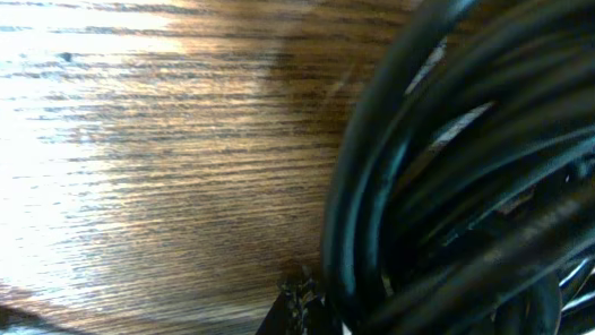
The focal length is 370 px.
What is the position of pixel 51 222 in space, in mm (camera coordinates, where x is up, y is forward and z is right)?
(-10, 66, -45)

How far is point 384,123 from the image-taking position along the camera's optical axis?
0.07 metres

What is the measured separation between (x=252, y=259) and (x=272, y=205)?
0.01 meters

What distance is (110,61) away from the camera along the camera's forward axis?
0.06 metres

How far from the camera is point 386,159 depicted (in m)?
0.07

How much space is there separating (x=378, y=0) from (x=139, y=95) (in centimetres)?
4.6

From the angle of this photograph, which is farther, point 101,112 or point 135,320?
point 135,320

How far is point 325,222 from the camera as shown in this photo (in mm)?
75

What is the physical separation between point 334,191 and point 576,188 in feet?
0.14

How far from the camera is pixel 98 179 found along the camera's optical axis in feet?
0.22

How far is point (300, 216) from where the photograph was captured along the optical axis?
0.08 metres

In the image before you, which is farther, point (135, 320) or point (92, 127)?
point (135, 320)

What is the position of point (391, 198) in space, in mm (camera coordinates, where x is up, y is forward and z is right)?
(-7, 79, 20)

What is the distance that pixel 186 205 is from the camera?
0.07 m

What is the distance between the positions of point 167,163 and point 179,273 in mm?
27

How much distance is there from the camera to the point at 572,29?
0.07 m

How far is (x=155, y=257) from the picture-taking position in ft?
0.25

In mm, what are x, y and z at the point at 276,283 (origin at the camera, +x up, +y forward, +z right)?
(-29, 91, -5)

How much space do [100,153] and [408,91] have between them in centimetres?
5.6
